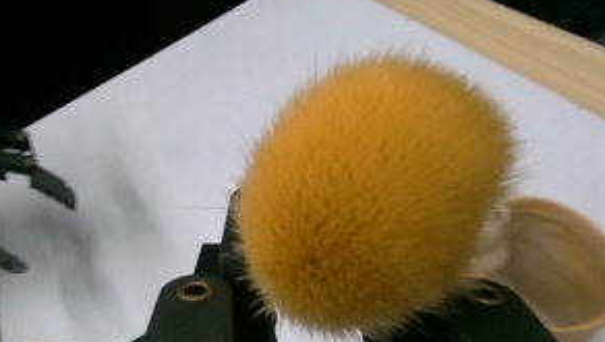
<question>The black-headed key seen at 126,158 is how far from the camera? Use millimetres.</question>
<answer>Not in this picture.</answer>
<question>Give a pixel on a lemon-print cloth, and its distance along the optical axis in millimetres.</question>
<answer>No lemon-print cloth in this image.</answer>
<question>how far away is the surface at 193,336 from the surface at 589,90
Use millimetres.</question>
<answer>About 464 mm.</answer>
<question>Where in the image do you see the fuzzy orange ball, and how far from the camera (in millimetres)?</question>
<answer>376,189, 59 mm</answer>
